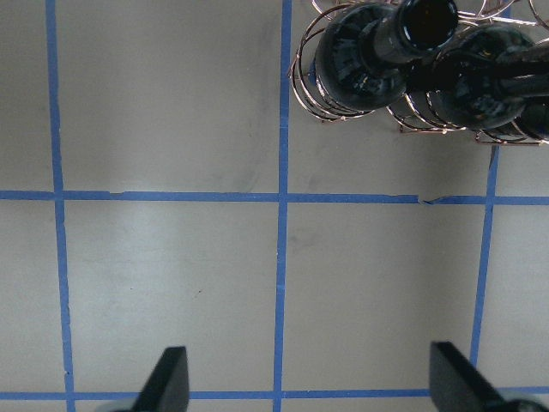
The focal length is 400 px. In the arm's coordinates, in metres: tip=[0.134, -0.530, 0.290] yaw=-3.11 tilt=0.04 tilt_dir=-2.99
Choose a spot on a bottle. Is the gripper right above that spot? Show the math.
Bottle: pixel (485, 76)
Spot straight below the gripper: (278, 235)
Error right in the image ≈ 0.129 m
Error up in the image ≈ 0.133 m
Image right, in the arm's axes = (cos(yaw), sin(yaw)) = (cos(-3.11), sin(-3.11)) = (-1.000, -0.032)
Image up, in the arm's axes = (-sin(yaw), cos(yaw)) = (0.032, -1.000)
Move = error right × image right + error up × image up = 0.129 × (-1.000, -0.032) + 0.133 × (0.032, -1.000) = (-0.125, -0.137) m
Goal = tip + move = (0.134, -0.530) + (-0.125, -0.137) = (0.009, -0.667) m
Distance to move = √((-0.125)² + (-0.137)²) = 0.185 m
Lined up (within 0.02 m)? 0.185 ≥ 0.02, so no
